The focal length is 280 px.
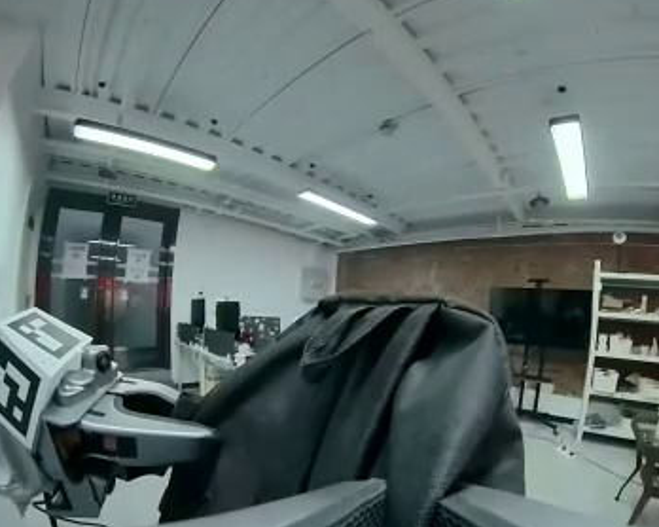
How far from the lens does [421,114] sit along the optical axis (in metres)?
2.262

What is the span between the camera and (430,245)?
4506 mm

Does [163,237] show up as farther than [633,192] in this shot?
Yes

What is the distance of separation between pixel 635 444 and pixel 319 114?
4568 millimetres

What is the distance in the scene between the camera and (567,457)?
1601mm

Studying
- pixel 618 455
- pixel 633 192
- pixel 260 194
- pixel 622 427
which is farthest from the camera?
pixel 260 194

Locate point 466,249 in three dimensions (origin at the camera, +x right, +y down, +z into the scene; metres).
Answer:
(2.021, -0.286, 4.017)

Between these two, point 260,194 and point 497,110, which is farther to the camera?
point 260,194

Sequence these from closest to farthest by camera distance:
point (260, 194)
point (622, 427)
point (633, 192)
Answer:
point (622, 427)
point (633, 192)
point (260, 194)

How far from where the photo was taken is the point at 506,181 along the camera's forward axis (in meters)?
2.771

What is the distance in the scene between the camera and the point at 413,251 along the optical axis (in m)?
4.738

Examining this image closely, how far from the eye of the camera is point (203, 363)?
125.19 inches

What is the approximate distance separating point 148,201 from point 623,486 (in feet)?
20.236

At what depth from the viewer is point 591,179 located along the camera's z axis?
2.299 metres

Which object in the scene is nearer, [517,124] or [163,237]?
[517,124]

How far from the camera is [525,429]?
2.356m

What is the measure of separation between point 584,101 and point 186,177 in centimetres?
406.0

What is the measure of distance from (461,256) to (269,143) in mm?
2974

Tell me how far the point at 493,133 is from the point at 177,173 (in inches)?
137.59

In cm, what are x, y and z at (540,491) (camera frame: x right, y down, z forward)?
(146.6, 158.5, 122.9)

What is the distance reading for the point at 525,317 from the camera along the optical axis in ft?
9.255

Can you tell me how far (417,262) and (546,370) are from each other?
2.624m

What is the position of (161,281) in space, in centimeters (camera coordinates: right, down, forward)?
(-247.2, 16.6, 416.4)
